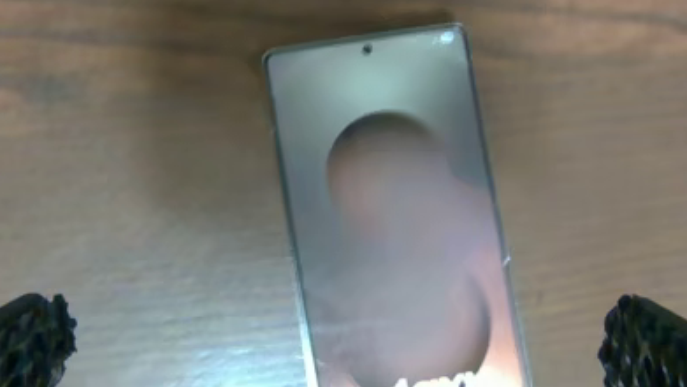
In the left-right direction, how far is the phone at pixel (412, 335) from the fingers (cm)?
3 cm right
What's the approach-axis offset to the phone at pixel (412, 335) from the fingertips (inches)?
roughly 3 in
